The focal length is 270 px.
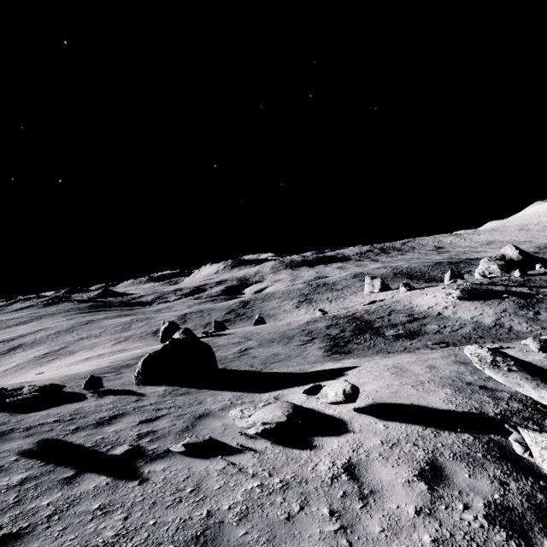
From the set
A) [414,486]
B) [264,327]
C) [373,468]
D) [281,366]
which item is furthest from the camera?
[264,327]

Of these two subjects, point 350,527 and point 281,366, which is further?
point 281,366

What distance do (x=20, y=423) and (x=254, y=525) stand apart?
668cm

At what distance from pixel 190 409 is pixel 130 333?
67.3 metres

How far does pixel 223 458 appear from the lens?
15.0 feet

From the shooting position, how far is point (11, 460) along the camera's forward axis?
4.68 metres

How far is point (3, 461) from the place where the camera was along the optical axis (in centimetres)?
462

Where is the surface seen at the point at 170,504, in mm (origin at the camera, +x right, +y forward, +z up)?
(-1291, 3428, -2898)

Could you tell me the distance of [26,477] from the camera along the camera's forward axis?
414cm

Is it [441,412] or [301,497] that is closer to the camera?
[301,497]

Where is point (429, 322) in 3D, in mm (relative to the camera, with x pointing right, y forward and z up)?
(13135, 23031, -4138)

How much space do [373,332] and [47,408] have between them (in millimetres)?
19104

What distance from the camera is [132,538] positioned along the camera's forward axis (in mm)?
2893

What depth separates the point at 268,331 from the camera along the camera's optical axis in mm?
24734

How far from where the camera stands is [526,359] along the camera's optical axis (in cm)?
871

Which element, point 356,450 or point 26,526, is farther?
point 356,450

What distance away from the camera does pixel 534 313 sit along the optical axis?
74.4 feet

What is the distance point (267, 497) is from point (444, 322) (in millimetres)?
23876

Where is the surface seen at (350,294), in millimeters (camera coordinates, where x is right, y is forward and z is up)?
(21441, 75812, -5804)

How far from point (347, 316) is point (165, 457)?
26.2 meters

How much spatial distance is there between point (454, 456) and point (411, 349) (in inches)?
486

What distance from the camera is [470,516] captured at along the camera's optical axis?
2.90m

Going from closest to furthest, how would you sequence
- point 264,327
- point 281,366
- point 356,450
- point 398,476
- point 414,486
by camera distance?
point 414,486 < point 398,476 < point 356,450 < point 281,366 < point 264,327
